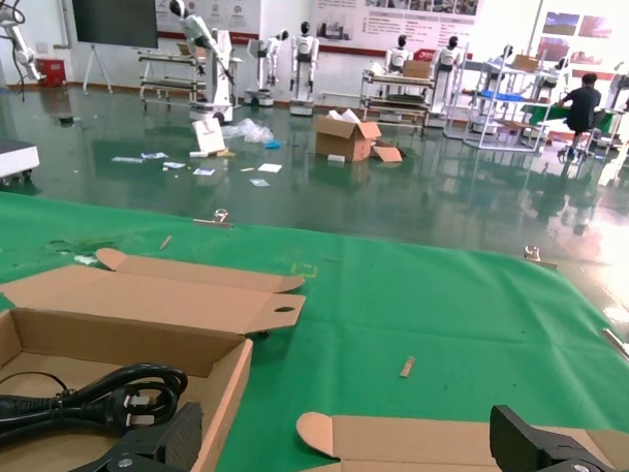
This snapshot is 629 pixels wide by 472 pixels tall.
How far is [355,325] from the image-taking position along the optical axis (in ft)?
1.666

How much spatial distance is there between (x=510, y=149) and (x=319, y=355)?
18.041ft

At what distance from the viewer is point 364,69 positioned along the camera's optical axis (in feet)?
18.325

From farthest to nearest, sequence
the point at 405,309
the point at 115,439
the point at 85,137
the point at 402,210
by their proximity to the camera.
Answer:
the point at 85,137
the point at 402,210
the point at 405,309
the point at 115,439

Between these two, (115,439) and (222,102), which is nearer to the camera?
(115,439)

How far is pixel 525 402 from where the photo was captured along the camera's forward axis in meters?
0.407

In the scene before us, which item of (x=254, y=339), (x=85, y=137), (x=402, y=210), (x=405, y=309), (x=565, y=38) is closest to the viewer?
(x=254, y=339)

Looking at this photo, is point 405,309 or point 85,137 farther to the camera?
point 85,137

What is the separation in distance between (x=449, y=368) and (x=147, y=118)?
17.857 ft

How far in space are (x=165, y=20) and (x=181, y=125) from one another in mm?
1881

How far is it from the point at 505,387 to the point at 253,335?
0.285m

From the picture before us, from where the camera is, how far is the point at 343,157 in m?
4.176

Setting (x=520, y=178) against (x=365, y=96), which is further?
(x=365, y=96)

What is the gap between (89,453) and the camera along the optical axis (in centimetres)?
32.0

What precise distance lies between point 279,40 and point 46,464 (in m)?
5.970

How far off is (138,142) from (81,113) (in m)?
1.394

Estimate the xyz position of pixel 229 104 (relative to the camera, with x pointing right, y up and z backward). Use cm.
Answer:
(-107.7, 167.1, -519.2)

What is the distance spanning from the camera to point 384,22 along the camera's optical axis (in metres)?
5.342

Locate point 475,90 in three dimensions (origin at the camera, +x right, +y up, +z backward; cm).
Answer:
(207.0, 187.0, -515.2)

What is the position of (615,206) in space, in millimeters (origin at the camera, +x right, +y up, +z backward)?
(2849, 284, -3742)

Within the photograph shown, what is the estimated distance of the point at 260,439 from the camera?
0.347 m

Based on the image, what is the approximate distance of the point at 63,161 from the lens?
11.564 ft

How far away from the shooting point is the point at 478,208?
3.401 meters
